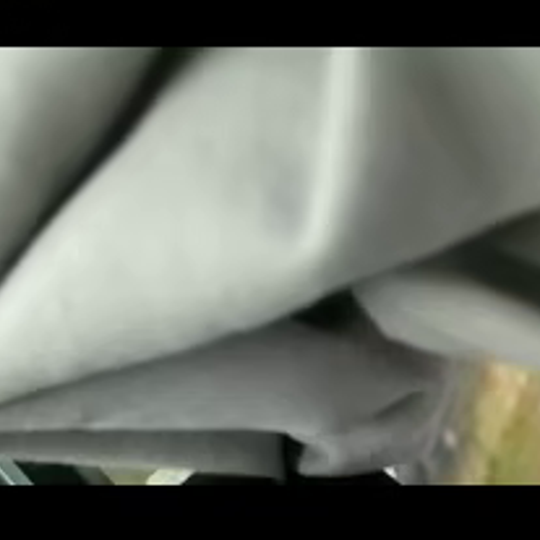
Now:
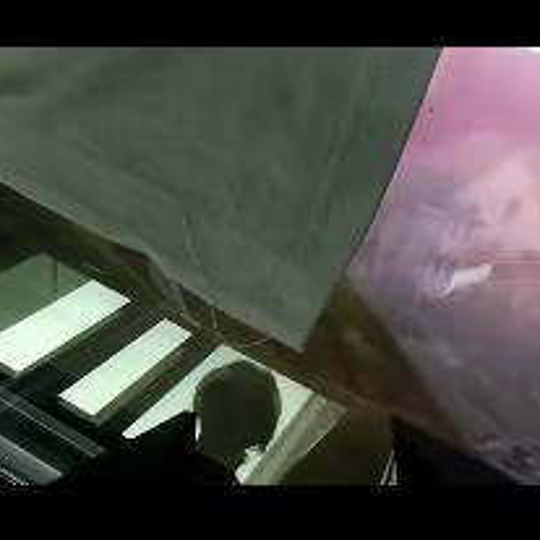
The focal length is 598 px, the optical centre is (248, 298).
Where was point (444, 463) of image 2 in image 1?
on the gripper
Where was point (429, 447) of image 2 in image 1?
on the gripper
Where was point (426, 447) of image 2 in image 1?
on the gripper
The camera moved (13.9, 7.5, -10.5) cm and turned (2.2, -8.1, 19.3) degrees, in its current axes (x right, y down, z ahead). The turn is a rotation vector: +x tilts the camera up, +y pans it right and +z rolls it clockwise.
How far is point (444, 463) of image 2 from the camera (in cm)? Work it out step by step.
In image 1: it moves with the camera, so can't triangulate
Depth by eye ~ 12.8 cm
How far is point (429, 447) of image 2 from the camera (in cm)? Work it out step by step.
In image 1: it moves with the camera, so can't triangulate
Depth by eye ~ 13.9 cm
